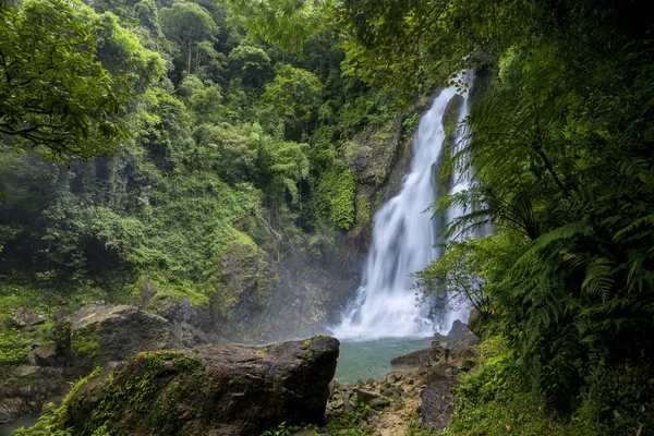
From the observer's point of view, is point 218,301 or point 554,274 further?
point 218,301

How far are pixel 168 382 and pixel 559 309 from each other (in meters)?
4.20

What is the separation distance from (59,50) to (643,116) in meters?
4.03

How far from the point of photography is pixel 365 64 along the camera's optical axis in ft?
11.9

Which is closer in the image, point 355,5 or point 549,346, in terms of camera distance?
point 549,346

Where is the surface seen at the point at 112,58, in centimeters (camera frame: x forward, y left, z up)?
(1189, 755, 563)

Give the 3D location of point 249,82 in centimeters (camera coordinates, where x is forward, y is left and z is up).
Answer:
(2234, 516, 899)

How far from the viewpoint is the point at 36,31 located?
8.11ft

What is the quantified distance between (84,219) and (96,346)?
564 centimetres

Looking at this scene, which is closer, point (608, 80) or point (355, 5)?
point (608, 80)

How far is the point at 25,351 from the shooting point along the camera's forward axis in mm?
8188

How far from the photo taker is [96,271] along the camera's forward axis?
12.2 meters

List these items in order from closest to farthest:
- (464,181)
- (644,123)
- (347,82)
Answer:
(644,123)
(464,181)
(347,82)

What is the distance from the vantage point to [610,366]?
217 cm

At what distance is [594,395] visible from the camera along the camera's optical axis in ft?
7.12

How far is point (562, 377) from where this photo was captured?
7.58 feet

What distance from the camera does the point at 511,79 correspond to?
3.25 metres

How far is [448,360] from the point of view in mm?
6793

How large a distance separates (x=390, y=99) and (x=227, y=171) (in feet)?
33.4

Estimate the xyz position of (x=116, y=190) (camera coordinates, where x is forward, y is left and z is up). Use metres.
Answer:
(13.11, 8.19, 1.08)

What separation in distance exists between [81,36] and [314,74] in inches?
820

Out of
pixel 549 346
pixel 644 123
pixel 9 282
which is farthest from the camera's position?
pixel 9 282

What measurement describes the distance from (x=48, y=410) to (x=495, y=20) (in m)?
10.2
